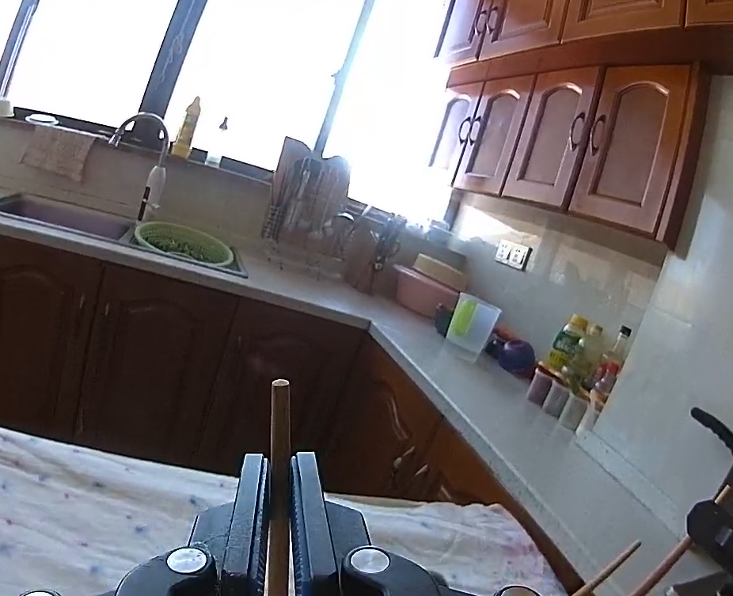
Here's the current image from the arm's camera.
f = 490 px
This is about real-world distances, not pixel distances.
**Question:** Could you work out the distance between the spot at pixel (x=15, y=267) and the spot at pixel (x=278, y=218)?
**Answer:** ~82.4 cm.

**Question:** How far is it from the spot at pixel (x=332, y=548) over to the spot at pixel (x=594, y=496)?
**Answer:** ~80.5 cm.

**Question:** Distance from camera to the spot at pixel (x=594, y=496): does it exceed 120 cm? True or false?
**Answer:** False.

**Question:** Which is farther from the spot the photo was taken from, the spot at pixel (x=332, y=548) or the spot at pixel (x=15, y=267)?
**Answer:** The spot at pixel (x=15, y=267).

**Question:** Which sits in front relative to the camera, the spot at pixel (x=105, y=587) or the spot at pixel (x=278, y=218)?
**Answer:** The spot at pixel (x=105, y=587).

